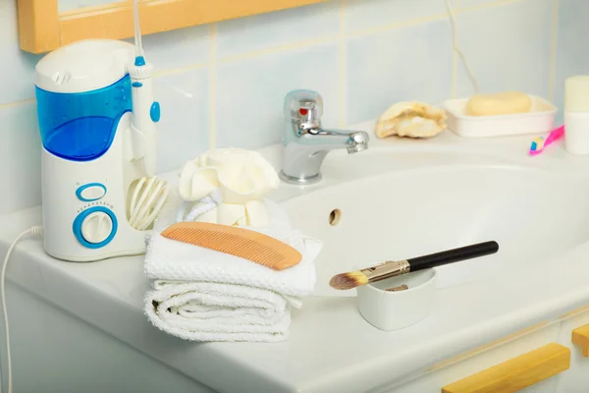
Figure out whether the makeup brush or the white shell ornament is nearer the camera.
The makeup brush.
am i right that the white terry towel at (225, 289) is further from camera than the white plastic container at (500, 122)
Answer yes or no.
No.
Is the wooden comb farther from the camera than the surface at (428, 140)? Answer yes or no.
No.
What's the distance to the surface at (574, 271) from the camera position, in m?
Approx. 1.72m.
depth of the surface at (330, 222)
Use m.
Approx. 1.97m.
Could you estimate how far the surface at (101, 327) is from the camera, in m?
Approx. 1.71m.
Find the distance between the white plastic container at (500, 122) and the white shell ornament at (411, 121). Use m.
Approx. 0.13m.
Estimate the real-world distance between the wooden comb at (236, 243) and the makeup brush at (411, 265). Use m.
Approx. 0.19m.
